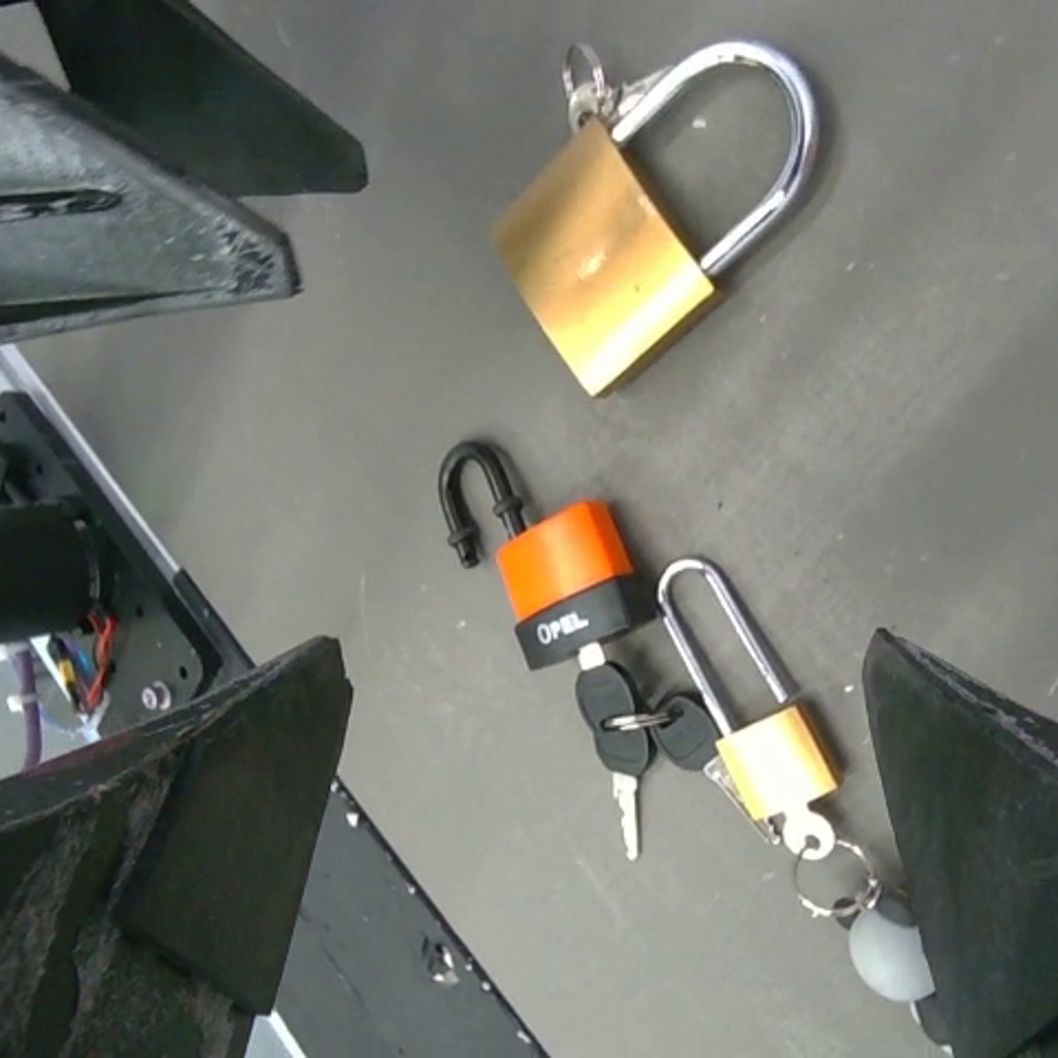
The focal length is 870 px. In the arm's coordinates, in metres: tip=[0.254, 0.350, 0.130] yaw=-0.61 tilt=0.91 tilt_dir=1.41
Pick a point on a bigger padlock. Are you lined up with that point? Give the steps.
Bigger padlock: pixel (602, 270)
Where the gripper would land if lowered vertically: (810, 577)
Gap right in the picture ≈ -0.057 m
Gap up in the picture ≈ 0.089 m
Picture right, in the arm's axes = (cos(yaw), sin(yaw)) = (cos(-0.61), sin(-0.61)) = (0.820, -0.573)
Picture up, in the arm's axes = (-sin(yaw), cos(yaw)) = (0.573, 0.820)
Move = gap right × picture right + gap up × picture up = -0.057 × (0.820, -0.573) + 0.089 × (0.573, 0.820) = (0.004, 0.106) m
Target = tip + move = (0.254, 0.350) + (0.004, 0.106) = (0.258, 0.456) m
Distance to move = √(0.004² + 0.106²) = 0.106 m
Lined up (within 0.02 m)? 0.106 ≥ 0.02, so no
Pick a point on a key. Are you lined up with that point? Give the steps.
Key: pixel (609, 695)
Where the gripper would land if lowered vertically: (810, 577)
Gap right in the picture ≈ -0.058 m
Gap up in the picture ≈ -0.039 m
Picture right, in the arm's axes = (cos(yaw), sin(yaw)) = (cos(-0.61), sin(-0.61)) = (0.820, -0.573)
Picture up, in the arm's axes = (-sin(yaw), cos(yaw)) = (0.573, 0.820)
Move = gap right × picture right + gap up × picture up = -0.058 × (0.820, -0.573) + (-0.039) × (0.573, 0.820) = (-0.070, 0.001) m
Target = tip + move = (0.254, 0.350) + (-0.070, 0.001) = (0.184, 0.351) m
Distance to move = √((-0.070)² + 0.001²) = 0.070 m
Lined up (within 0.02 m)? 0.070 ≥ 0.02, so no
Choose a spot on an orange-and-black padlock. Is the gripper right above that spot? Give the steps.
Orange-and-black padlock: pixel (578, 594)
Where the gripper would land if lowered vertically: (810, 577)
Gap right in the picture ≈ -0.064 m
Gap up in the picture ≈ -0.007 m
Picture right, in the arm's axes = (cos(yaw), sin(yaw)) = (cos(-0.61), sin(-0.61)) = (0.820, -0.573)
Picture up, in the arm's axes = (-sin(yaw), cos(yaw)) = (0.573, 0.820)
Move = gap right × picture right + gap up × picture up = -0.064 × (0.820, -0.573) + (-0.007) × (0.573, 0.820) = (-0.056, 0.031) m
Target = tip + move = (0.254, 0.350) + (-0.056, 0.031) = (0.198, 0.381) m
Distance to move = √((-0.056)² + 0.031²) = 0.064 m
Lined up (within 0.02 m)? 0.064 ≥ 0.02, so no
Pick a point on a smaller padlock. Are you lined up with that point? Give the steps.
Smaller padlock: pixel (779, 770)
Where the gripper would land if lowered vertically: (810, 577)
Gap right in the picture ≈ -0.004 m
Gap up in the picture ≈ -0.055 m
Picture right, in the arm's axes = (cos(yaw), sin(yaw)) = (cos(-0.61), sin(-0.61)) = (0.820, -0.573)
Picture up, in the arm's axes = (-sin(yaw), cos(yaw)) = (0.573, 0.820)
Move = gap right × picture right + gap up × picture up = -0.004 × (0.820, -0.573) + (-0.055) × (0.573, 0.820) = (-0.035, -0.043) m
Target = tip + move = (0.254, 0.350) + (-0.035, -0.043) = (0.219, 0.307) m
Distance to move = √((-0.035)² + (-0.043)²) = 0.055 m
Lined up (within 0.02 m)? 0.055 ≥ 0.02, so no
